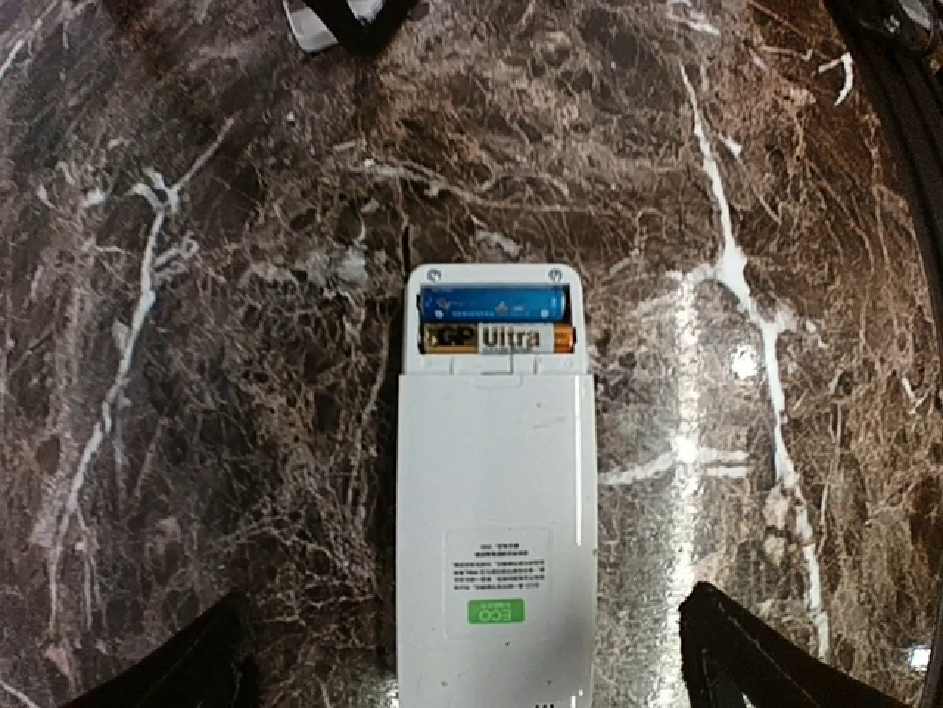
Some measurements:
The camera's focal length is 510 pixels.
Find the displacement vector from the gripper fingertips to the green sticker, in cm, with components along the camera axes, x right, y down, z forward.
(0.4, 1.3, 3.0)

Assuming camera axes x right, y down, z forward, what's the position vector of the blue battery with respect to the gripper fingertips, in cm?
(-0.7, -6.9, 5.5)

